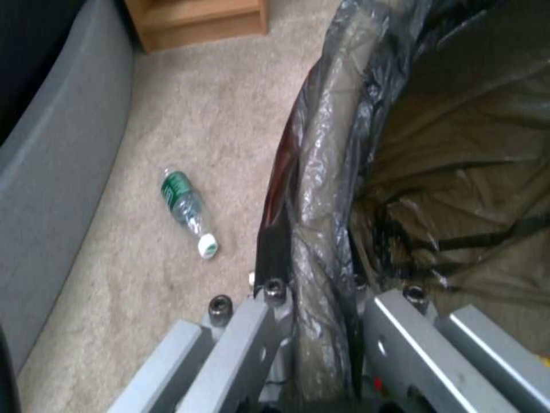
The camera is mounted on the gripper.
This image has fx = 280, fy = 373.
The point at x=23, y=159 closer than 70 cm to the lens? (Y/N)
Y.
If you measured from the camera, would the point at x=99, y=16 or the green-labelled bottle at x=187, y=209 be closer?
the green-labelled bottle at x=187, y=209
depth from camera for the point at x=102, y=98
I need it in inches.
Estimated at 26.6 in.
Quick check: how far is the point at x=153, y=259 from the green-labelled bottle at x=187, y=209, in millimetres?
Around 111 mm, point to point.
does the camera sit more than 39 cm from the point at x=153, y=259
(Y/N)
Y.
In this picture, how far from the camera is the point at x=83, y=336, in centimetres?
Somewhere near 52.1 cm.
